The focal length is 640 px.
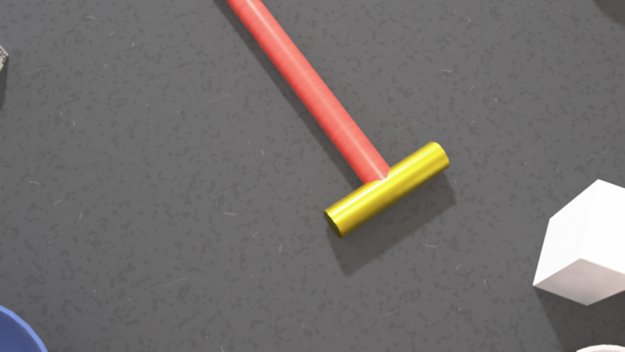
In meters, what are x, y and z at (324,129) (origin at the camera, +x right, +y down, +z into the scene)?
(0.010, -0.040, 0.546)

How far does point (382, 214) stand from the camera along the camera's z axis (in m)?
0.535

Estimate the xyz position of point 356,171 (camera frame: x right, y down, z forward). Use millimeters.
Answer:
(36, -4, 533)

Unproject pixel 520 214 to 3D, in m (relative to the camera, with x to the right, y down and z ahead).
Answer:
(0.175, 0.032, 0.538)

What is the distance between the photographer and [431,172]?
52.7 centimetres

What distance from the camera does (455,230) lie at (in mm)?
531

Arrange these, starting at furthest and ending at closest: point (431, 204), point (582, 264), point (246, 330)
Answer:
point (431, 204), point (246, 330), point (582, 264)

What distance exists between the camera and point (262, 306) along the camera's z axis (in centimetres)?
50.5

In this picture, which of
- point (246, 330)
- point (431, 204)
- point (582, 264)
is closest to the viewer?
point (582, 264)

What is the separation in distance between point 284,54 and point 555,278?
288mm

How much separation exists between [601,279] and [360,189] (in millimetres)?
188

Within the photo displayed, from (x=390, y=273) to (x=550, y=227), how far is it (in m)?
0.138

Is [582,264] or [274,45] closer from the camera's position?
[582,264]

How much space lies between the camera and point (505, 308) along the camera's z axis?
50.9 centimetres

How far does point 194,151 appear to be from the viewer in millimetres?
552

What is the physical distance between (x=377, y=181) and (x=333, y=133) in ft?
0.187

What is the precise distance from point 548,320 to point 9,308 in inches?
16.71

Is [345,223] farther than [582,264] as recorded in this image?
Yes

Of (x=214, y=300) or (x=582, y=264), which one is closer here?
(x=582, y=264)

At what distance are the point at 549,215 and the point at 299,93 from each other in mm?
236

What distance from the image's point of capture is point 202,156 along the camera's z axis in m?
0.551

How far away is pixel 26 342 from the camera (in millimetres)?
459

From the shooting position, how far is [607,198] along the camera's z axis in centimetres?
44.5
